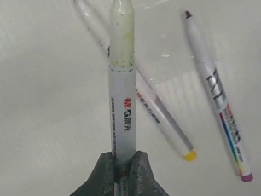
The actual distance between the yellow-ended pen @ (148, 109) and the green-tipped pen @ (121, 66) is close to 10.5 cm.
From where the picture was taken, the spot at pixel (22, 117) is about 20.8 cm away.
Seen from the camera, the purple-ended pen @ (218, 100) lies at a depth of 21.7 cm.
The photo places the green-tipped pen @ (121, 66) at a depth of 11.5 cm.
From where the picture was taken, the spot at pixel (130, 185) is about 10.5 cm away.
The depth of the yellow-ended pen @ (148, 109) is 21.8 cm.
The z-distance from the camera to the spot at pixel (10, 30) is 19.1 cm.
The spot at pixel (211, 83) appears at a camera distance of 21.2 cm.
